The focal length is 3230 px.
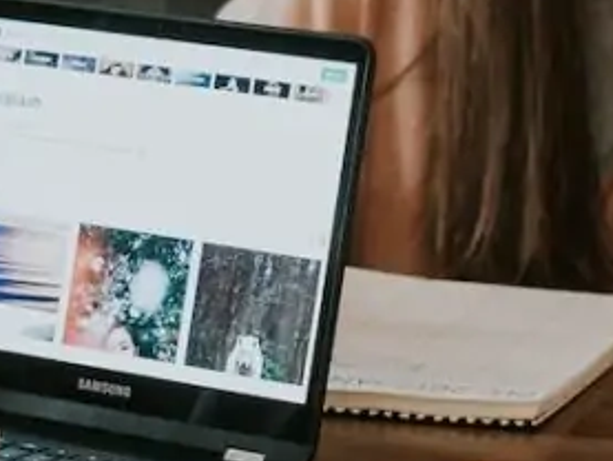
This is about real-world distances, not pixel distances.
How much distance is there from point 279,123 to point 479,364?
0.70 feet

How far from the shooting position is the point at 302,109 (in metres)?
1.76

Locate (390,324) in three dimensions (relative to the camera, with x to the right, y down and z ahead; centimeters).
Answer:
(5, 6, 198)

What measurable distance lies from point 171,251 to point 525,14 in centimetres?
67

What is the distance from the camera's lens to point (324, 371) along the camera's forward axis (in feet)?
5.71

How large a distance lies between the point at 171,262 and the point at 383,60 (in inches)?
29.1

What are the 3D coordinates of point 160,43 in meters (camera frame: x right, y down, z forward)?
(-0.08, -0.10, 1.81)

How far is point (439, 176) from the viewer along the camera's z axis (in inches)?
95.3

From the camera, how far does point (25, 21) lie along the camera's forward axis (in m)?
1.85

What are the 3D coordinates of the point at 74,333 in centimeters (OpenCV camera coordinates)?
(-13, 6, 184)

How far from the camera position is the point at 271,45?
1770 millimetres

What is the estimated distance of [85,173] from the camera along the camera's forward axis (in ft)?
5.99

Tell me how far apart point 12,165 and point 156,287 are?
0.38 ft

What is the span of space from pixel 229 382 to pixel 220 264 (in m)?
0.06

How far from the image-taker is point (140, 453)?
177 cm

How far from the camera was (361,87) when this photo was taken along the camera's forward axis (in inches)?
68.6

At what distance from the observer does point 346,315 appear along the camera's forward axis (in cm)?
200

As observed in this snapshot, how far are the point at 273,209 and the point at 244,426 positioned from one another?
0.12 m
